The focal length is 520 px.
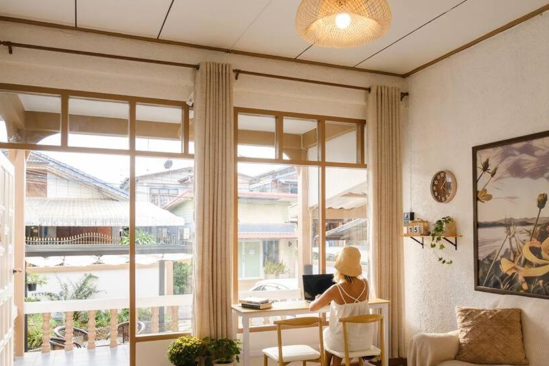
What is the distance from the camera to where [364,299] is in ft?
14.2

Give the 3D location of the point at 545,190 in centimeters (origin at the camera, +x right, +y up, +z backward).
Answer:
(199, -5, -370)

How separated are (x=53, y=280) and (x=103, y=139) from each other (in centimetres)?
291

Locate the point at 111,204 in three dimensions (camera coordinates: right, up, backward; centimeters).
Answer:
(-201, -27, -653)

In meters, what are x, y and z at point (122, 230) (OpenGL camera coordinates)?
(-1.88, -0.59, -6.53)

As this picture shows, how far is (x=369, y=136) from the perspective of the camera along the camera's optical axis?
5244mm

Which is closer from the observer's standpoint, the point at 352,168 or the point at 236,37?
the point at 236,37

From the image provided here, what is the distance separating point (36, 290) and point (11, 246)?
1.77 m

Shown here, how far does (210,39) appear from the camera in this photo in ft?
14.9

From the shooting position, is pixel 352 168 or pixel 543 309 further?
pixel 352 168

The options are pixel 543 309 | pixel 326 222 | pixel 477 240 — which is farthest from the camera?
pixel 326 222

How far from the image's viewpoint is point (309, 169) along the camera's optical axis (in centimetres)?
526

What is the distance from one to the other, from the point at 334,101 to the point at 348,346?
244 centimetres

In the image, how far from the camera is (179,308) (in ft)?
15.1

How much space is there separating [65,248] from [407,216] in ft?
14.2

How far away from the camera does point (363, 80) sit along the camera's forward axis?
5324mm

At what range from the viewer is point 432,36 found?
14.3 feet

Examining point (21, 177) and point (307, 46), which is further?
point (21, 177)

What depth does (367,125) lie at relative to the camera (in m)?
5.28

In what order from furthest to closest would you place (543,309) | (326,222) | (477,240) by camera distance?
(326,222)
(477,240)
(543,309)

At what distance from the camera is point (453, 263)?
4.61 meters

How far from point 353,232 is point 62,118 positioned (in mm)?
2919

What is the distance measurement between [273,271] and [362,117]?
1851 millimetres
